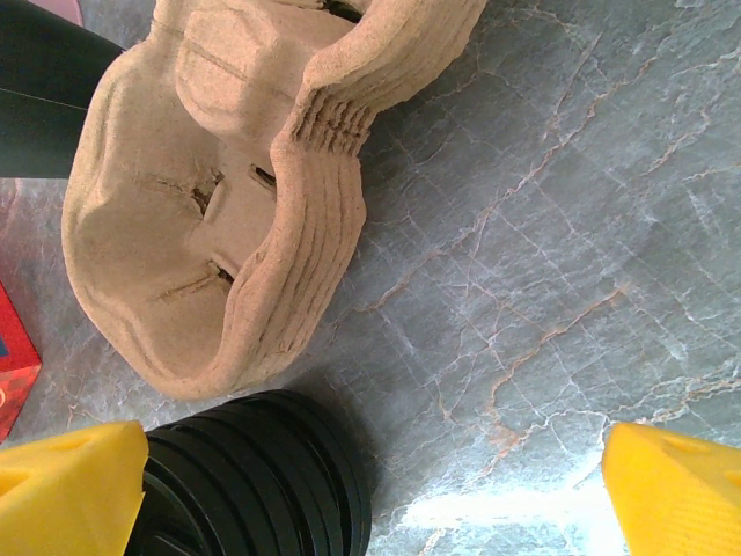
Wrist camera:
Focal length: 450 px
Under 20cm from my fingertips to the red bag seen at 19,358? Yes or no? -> No
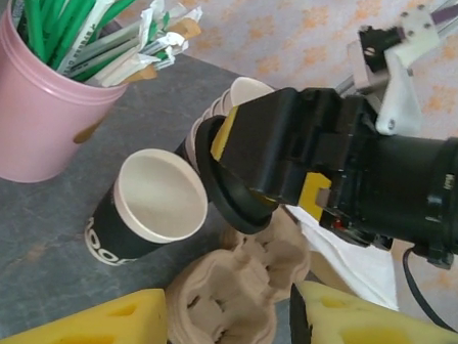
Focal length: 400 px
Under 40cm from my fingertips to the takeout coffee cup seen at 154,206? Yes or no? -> Yes
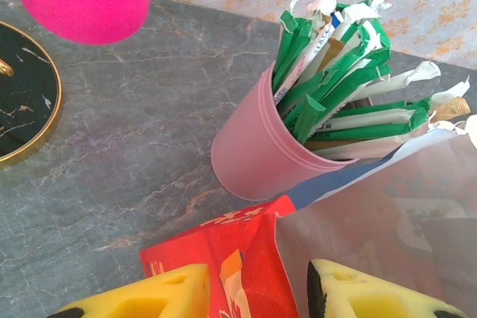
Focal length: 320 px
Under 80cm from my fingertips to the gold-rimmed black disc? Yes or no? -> Yes
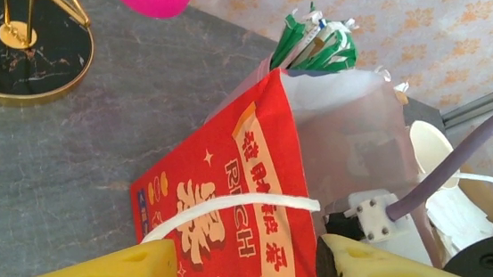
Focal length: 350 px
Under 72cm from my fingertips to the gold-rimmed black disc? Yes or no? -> Yes
